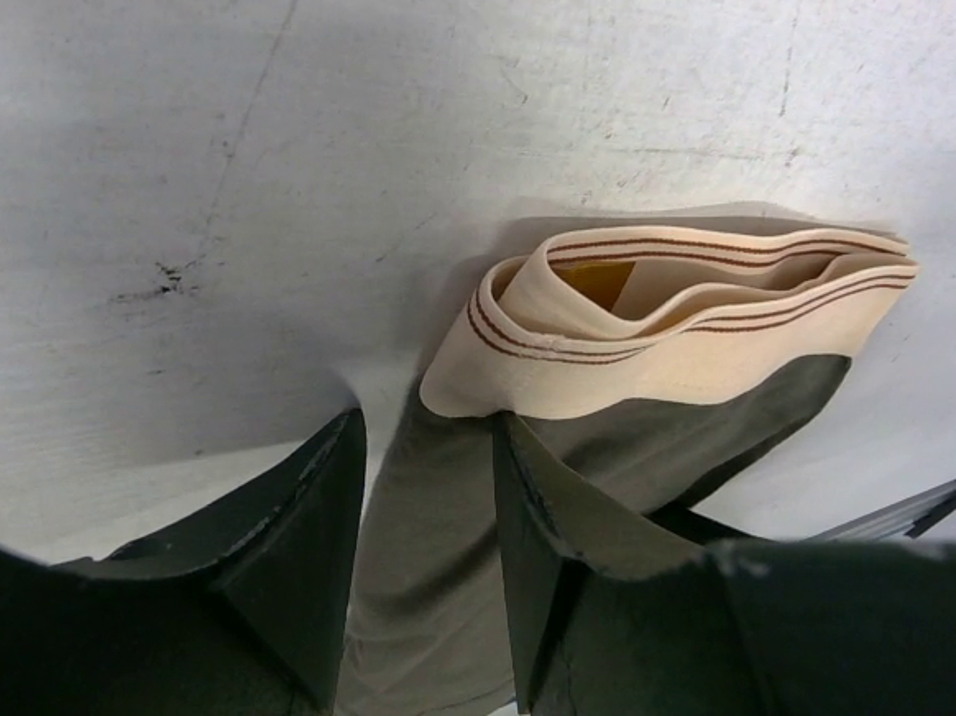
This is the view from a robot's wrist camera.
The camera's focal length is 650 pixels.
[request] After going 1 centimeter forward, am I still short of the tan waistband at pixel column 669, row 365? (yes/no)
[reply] Yes.
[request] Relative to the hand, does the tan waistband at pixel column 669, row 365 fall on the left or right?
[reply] Right.
